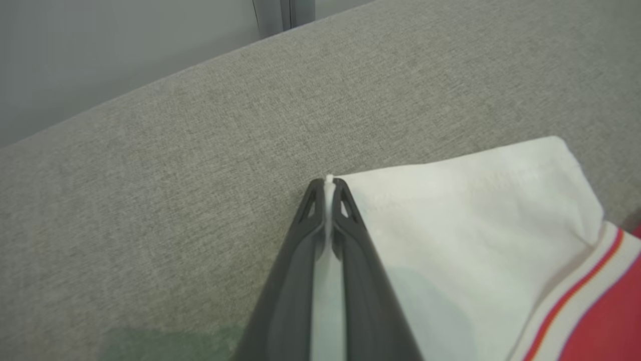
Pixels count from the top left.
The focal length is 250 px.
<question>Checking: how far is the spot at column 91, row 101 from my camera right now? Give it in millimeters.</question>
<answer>359 mm</answer>
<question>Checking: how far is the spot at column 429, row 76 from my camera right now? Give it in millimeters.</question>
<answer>129 mm</answer>
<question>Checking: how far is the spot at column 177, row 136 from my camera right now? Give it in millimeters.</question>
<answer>115 mm</answer>
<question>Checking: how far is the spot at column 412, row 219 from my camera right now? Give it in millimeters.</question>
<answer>104 mm</answer>
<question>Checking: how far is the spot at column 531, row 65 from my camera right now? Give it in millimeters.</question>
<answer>134 mm</answer>
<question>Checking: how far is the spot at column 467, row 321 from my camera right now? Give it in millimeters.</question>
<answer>91 mm</answer>
